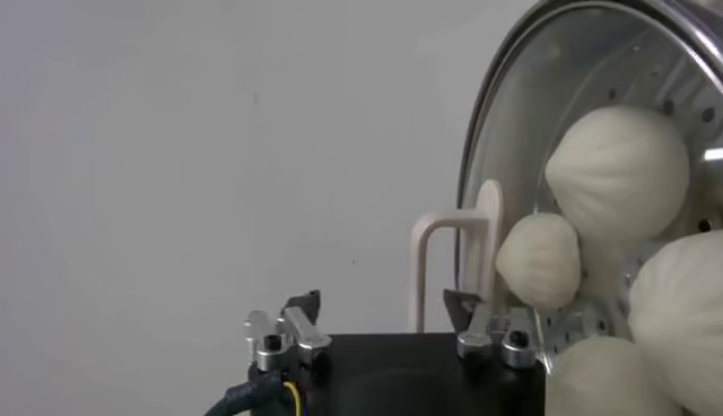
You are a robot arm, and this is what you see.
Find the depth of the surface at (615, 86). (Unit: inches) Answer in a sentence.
From where the picture was taken, the surface at (615, 86) is about 9 inches away.

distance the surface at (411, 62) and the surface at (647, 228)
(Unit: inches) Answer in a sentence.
Going straight from the surface at (411, 62) to the surface at (647, 228) covers 15 inches.

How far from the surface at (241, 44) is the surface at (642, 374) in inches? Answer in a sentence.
The Euclidean distance from the surface at (642, 374) to the surface at (241, 44) measures 21 inches.

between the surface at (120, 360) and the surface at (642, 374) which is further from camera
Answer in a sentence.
Comparing how far the surface at (120, 360) and the surface at (642, 374) are from the camera, the farther is the surface at (120, 360).

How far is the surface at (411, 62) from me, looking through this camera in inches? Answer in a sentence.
The camera is separated from the surface at (411, 62) by 20 inches.

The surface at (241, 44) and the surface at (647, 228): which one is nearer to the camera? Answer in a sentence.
Between the surface at (241, 44) and the surface at (647, 228), the lens is nearest to the surface at (647, 228).

